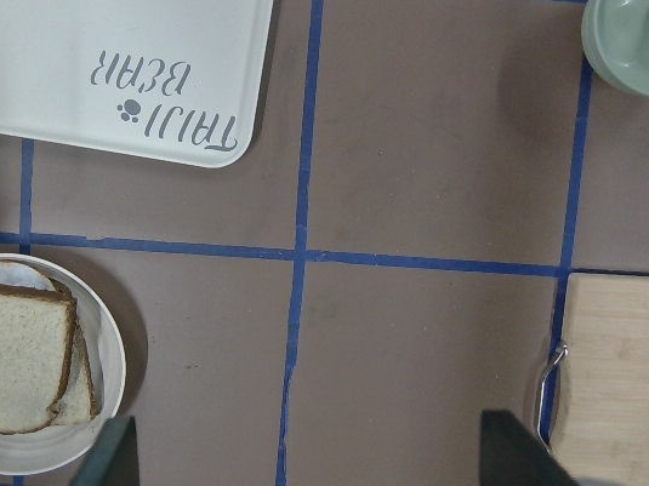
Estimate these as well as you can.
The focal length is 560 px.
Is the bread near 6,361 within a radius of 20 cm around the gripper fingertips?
No.

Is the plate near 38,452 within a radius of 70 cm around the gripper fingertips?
Yes.

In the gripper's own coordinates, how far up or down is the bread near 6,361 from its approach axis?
Down by 9.3 cm.

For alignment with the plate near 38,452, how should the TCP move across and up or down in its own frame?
Left by 21.8 cm and down by 19.0 cm.

